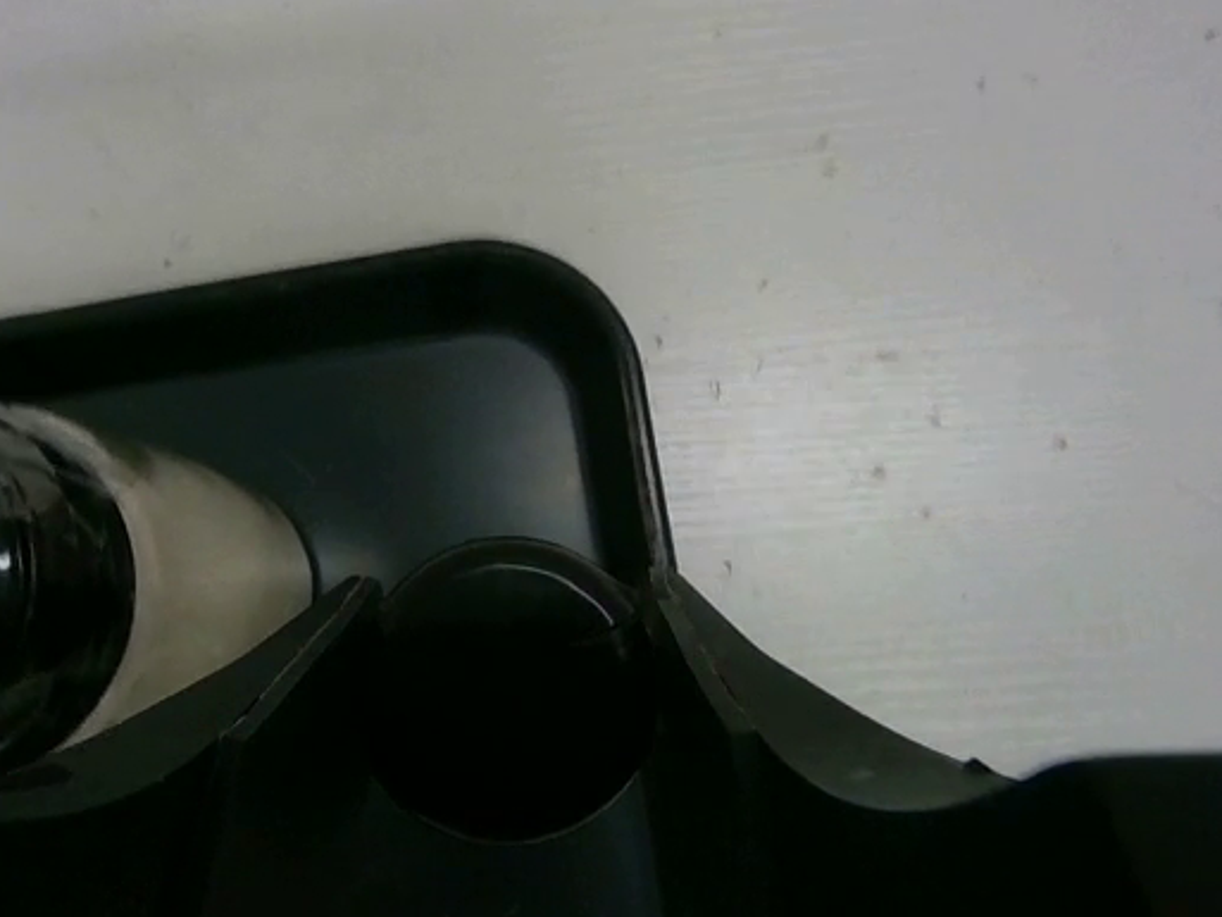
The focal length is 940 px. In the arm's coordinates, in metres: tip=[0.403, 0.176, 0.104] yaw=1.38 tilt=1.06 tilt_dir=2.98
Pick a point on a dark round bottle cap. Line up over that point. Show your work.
Dark round bottle cap: pixel (506, 694)
Where the gripper would land: (513, 596)
Offset right in the picture: about 0.002 m
Offset up in the picture: about -0.014 m
Picture right, in the arm's axes = (cos(yaw), sin(yaw)) = (cos(1.38), sin(1.38)) = (0.190, 0.982)
Picture up, in the arm's axes = (-sin(yaw), cos(yaw)) = (-0.982, 0.190)
Move = offset right * picture right + offset up * picture up = 0.002 * (0.190, 0.982) + (-0.014) * (-0.982, 0.190) = (0.014, -0.001) m
Goal = tip + move = (0.403, 0.176) + (0.014, -0.001) = (0.417, 0.175) m
Length of the move = sqrt(0.014^2 + (-0.001)^2) = 0.014 m
Lined up before the move (within 0.02 m)? 0.014 < 0.02, so yes
